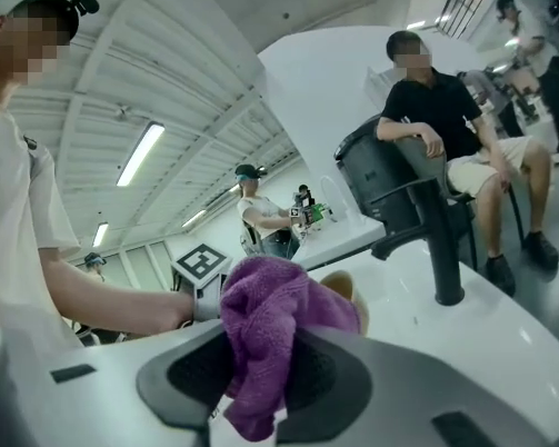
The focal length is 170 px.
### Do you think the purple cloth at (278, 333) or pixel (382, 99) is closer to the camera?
The purple cloth at (278, 333).

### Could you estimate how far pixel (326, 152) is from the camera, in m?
1.52 meters.

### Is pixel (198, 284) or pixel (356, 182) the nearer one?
Pixel (198, 284).

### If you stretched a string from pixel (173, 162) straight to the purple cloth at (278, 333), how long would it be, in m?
2.97 meters.

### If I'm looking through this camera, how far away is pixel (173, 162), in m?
2.30 meters.

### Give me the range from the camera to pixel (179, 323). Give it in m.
0.16 meters.

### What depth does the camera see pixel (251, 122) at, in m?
2.52 meters.

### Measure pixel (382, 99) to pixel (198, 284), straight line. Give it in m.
2.49 meters.

